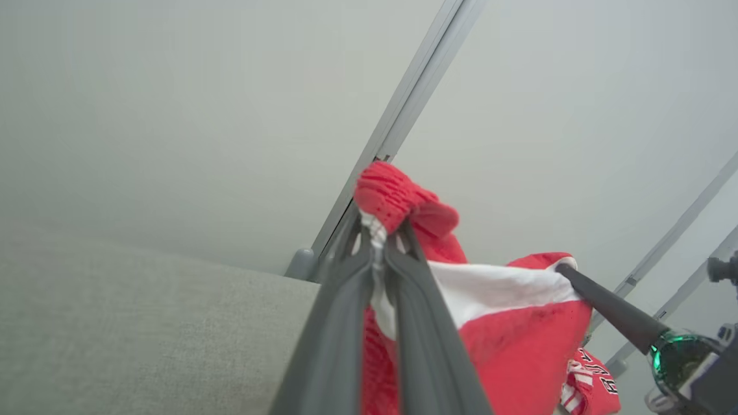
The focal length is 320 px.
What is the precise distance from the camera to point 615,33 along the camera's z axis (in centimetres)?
62.6

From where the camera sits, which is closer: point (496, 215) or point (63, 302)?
point (63, 302)

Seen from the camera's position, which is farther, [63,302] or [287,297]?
[287,297]

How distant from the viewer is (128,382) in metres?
0.23

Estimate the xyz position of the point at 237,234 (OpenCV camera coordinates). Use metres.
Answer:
(-0.262, 0.053, 0.655)

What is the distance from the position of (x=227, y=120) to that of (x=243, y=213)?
0.18 meters

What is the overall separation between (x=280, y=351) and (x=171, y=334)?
0.10 m

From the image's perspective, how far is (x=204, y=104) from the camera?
1.731 feet

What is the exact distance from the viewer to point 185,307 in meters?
0.31

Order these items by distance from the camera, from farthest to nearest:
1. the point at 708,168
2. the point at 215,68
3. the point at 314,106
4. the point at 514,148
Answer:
1. the point at 708,168
2. the point at 514,148
3. the point at 314,106
4. the point at 215,68

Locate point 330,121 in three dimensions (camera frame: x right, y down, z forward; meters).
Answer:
(-0.071, -0.161, 0.588)

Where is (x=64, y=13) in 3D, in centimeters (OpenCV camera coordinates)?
(-42.8, -27.2, 43.0)

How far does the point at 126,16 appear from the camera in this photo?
44.8 cm

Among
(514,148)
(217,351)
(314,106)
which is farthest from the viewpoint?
(514,148)

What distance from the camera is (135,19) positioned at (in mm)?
451

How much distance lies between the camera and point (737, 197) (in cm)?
86.8

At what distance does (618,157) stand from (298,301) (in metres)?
0.89

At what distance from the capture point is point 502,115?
0.66m

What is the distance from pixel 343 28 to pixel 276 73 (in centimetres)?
13.5

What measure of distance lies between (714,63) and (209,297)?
1.21 metres

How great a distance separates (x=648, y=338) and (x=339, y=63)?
539 mm

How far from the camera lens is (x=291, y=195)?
0.64 meters

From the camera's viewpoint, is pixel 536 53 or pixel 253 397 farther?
pixel 536 53
